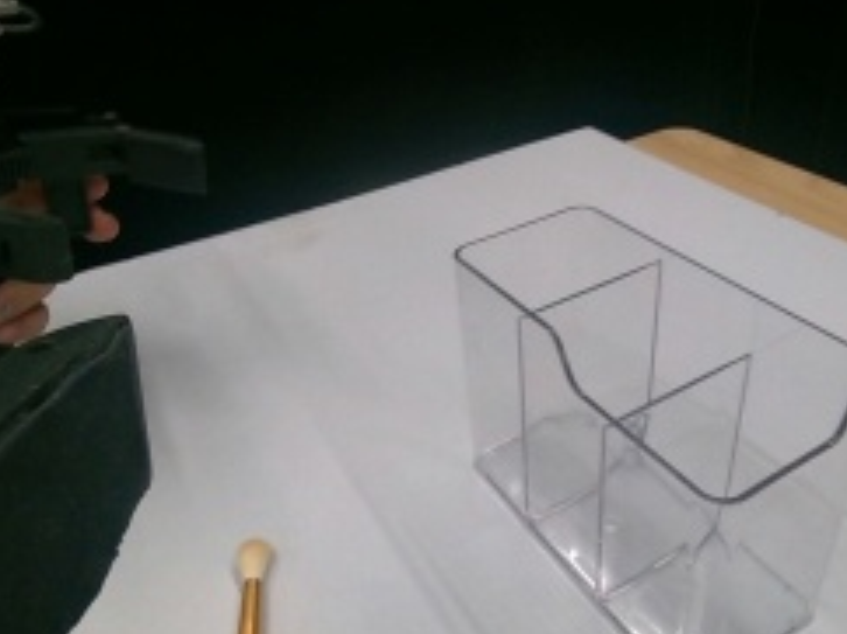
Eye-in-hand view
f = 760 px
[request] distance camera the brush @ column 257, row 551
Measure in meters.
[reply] 0.283
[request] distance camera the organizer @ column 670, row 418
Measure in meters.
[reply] 0.231
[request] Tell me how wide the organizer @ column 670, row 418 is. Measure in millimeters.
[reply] 132
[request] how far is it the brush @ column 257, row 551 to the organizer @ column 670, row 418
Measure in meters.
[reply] 0.159
